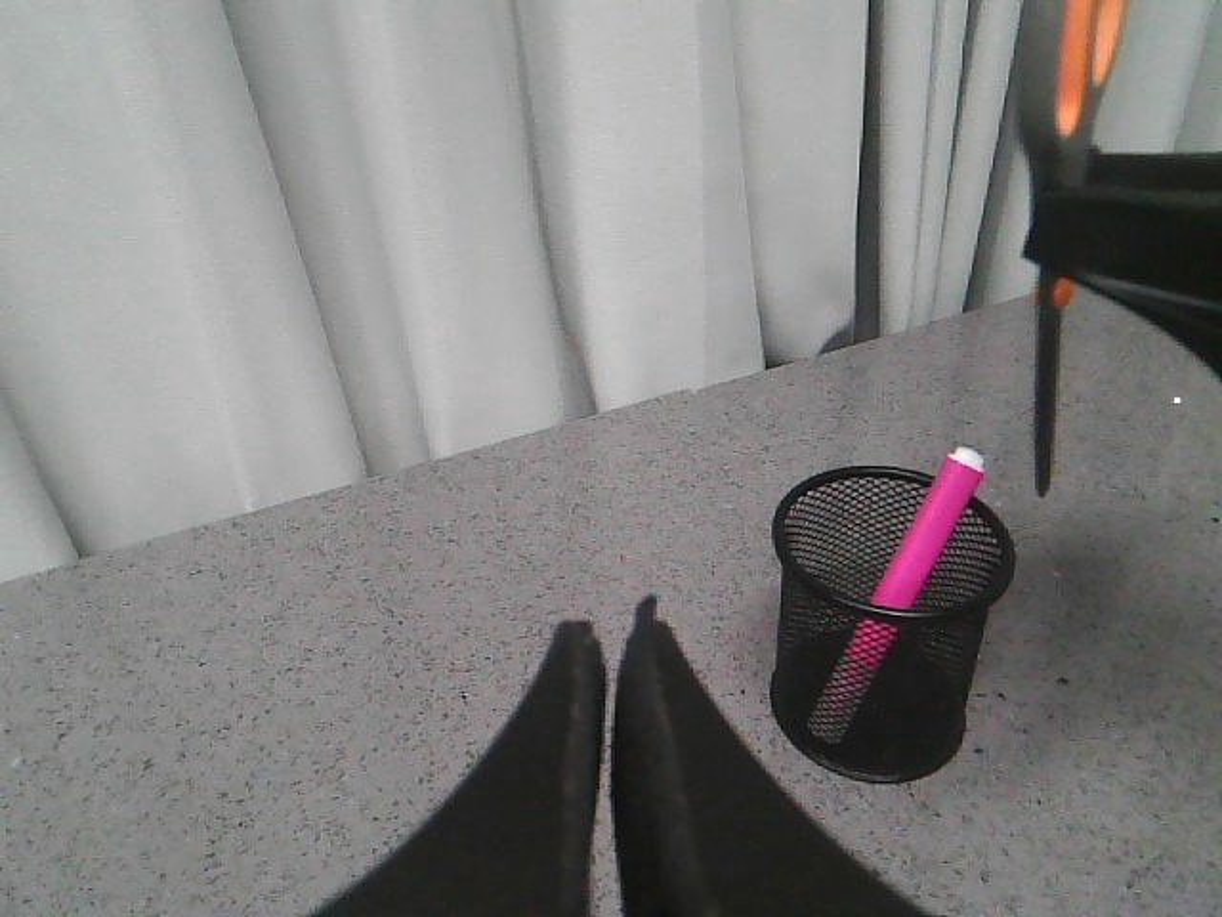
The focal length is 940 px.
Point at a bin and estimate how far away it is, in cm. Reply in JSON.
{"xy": [839, 658], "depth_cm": 35.9}
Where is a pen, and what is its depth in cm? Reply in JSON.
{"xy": [917, 545], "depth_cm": 36.6}
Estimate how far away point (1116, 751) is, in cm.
38.9
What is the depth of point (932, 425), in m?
0.596
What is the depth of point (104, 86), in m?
0.414
